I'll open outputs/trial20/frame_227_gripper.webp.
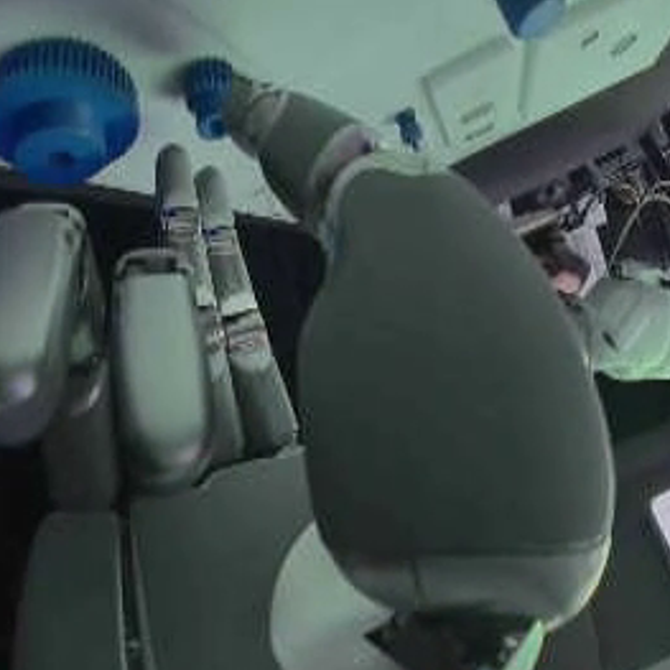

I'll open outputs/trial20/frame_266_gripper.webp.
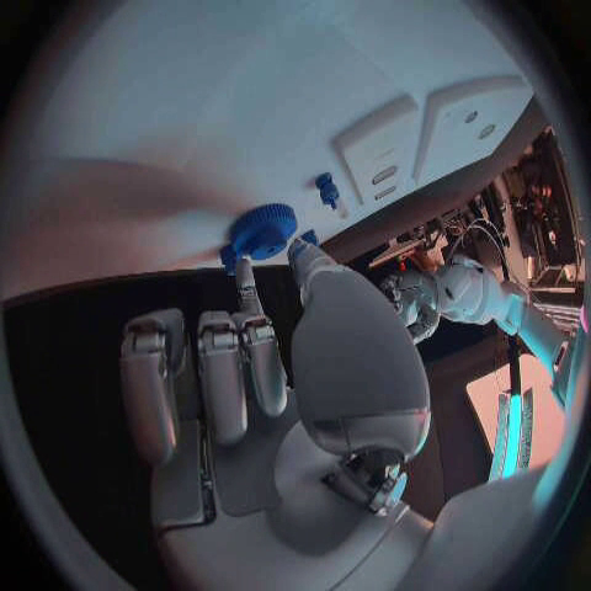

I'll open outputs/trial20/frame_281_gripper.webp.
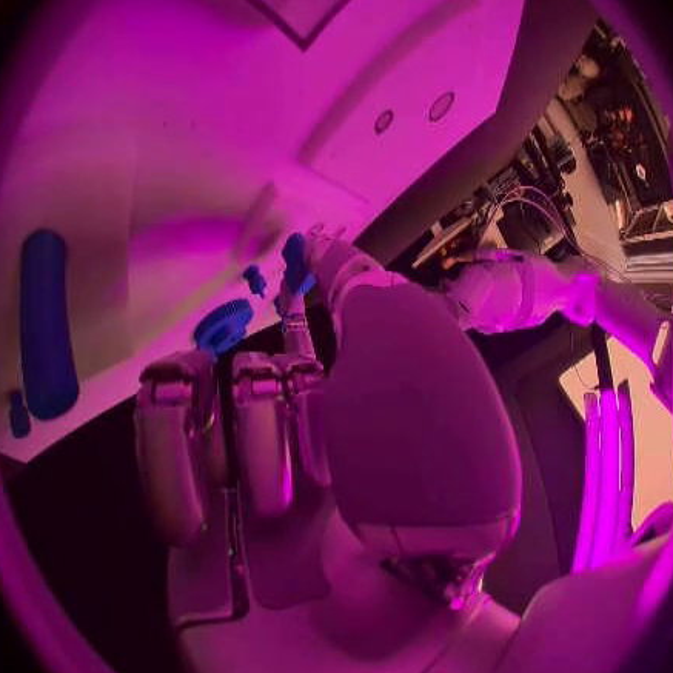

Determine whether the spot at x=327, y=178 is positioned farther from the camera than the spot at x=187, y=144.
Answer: Yes.
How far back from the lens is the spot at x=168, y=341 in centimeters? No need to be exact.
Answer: Around 14 cm.
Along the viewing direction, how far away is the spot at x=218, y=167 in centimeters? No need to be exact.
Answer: Around 7 cm.
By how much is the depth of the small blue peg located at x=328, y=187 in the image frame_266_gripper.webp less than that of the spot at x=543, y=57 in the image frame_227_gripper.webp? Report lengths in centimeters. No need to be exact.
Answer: 5 cm.
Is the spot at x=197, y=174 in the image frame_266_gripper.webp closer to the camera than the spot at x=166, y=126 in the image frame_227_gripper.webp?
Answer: Yes.
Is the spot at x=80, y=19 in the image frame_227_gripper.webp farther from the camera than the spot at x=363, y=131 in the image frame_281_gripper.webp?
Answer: No.
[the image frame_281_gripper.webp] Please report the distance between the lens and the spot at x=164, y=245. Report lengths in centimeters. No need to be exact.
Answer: Around 8 cm.
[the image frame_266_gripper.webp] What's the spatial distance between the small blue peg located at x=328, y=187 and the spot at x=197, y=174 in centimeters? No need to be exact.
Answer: Around 9 cm.
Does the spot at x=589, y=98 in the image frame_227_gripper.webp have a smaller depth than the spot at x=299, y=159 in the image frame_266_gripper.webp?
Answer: No.
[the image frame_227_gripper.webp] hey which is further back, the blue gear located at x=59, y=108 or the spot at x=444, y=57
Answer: The spot at x=444, y=57.
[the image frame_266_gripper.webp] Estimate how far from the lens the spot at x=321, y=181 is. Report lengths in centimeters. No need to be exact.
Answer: Around 11 cm.
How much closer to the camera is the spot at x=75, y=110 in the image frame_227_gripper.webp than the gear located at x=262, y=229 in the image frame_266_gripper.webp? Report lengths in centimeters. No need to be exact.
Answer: 5 cm.
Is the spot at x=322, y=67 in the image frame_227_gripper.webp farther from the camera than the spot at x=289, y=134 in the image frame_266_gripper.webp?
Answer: Yes.
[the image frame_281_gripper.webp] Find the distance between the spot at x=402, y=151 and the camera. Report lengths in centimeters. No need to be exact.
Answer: Around 13 cm.
